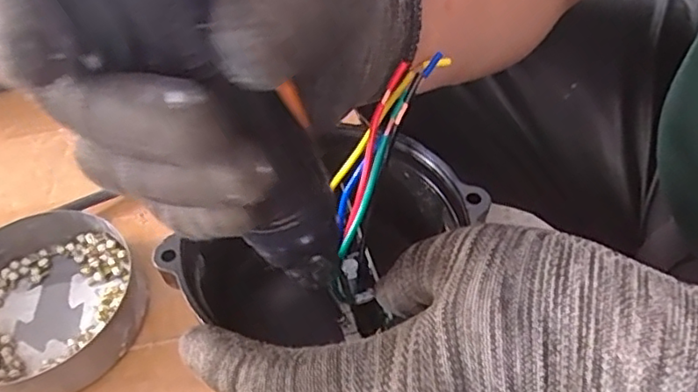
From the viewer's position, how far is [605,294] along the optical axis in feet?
0.619

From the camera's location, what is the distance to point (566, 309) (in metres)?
0.188

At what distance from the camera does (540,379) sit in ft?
0.606

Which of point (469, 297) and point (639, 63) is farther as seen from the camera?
point (639, 63)

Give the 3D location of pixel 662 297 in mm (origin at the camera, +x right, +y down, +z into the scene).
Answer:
(98, 32, 189)

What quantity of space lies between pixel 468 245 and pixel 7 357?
0.823 feet

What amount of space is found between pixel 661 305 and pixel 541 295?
36 mm

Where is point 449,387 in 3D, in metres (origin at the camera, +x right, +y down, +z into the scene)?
(0.031, 0.060, 0.185)

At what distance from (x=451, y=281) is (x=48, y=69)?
0.138 metres

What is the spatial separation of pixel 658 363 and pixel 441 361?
0.212 ft

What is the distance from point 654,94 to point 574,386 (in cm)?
31.7

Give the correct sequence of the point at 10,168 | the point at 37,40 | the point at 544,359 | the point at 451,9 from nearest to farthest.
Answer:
the point at 37,40 < the point at 544,359 < the point at 451,9 < the point at 10,168

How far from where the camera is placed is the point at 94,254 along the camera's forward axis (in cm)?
34.6

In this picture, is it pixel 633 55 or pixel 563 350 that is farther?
pixel 633 55

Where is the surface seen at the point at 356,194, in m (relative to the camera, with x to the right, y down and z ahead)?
(0.003, 0.000, 0.271)

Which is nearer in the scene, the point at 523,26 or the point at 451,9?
the point at 451,9

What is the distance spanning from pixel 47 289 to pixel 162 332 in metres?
0.079

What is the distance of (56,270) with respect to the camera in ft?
1.148

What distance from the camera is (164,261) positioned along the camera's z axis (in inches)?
9.79

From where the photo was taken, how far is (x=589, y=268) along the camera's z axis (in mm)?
195

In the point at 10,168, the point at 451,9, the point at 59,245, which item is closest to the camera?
the point at 451,9

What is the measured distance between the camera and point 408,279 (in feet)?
0.768

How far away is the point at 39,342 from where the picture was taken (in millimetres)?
318
